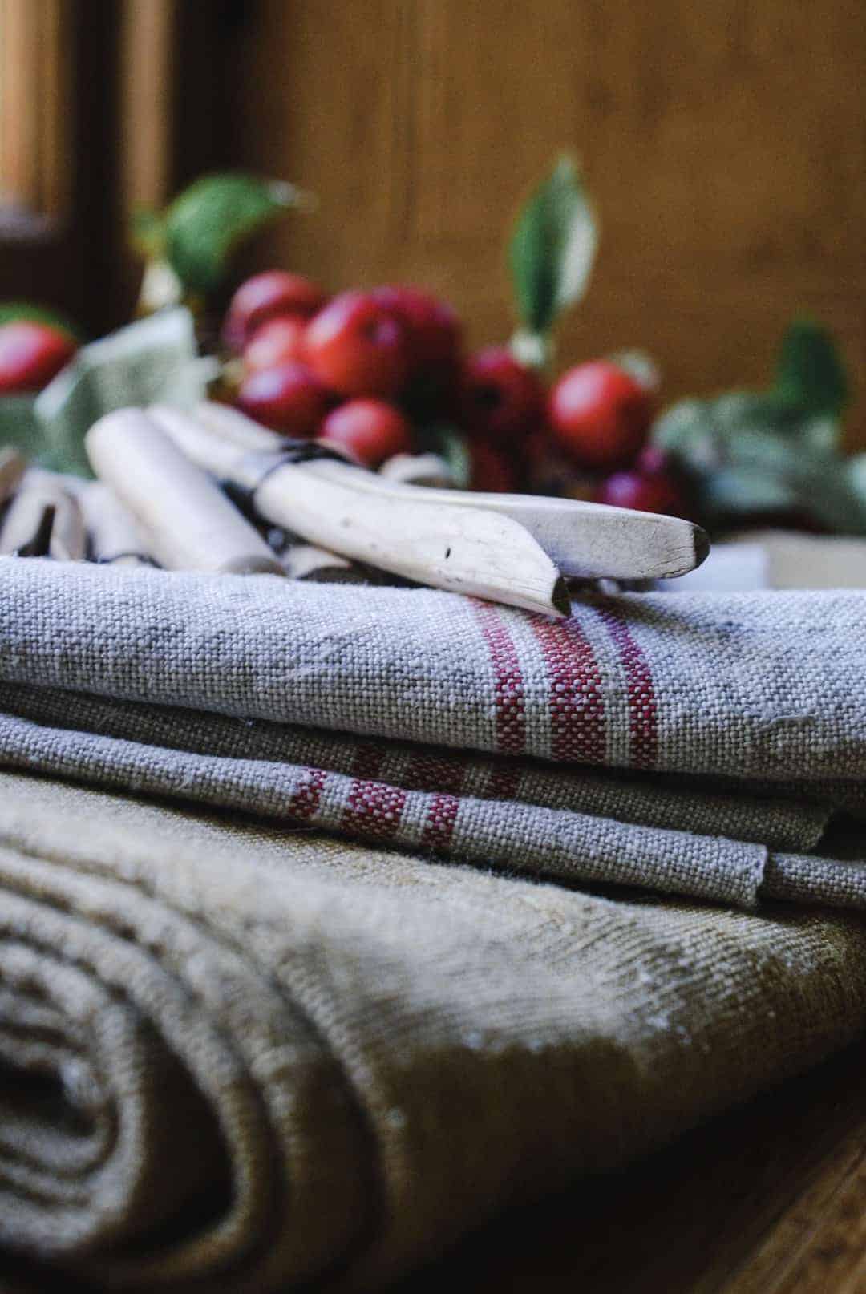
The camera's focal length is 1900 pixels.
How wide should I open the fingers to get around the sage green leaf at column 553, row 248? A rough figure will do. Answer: Maybe 1 in.
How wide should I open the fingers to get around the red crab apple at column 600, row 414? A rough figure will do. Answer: Maybe 1 in.
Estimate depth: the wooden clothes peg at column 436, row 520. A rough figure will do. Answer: Somewhere near 13 in.
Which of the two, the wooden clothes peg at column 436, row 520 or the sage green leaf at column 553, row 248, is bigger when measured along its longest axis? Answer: Going with the wooden clothes peg.
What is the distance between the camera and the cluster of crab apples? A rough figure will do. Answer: Close to 19 in.
